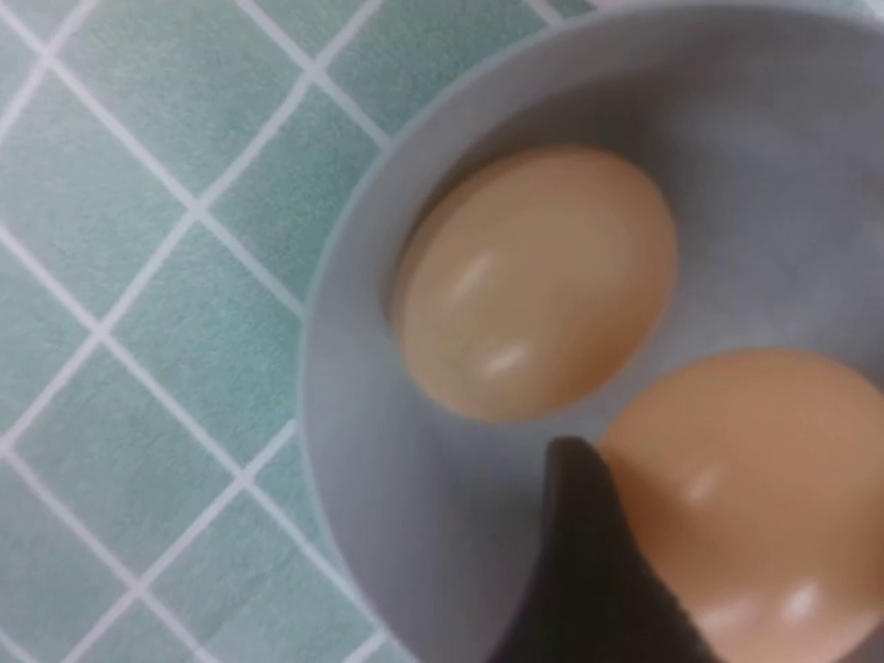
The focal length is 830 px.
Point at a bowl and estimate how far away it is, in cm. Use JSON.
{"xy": [743, 104], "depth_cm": 15.9}
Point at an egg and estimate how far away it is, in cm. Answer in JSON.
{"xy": [535, 282], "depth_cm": 15.1}
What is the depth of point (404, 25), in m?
0.18
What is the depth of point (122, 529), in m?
0.22
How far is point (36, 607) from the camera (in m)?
0.23
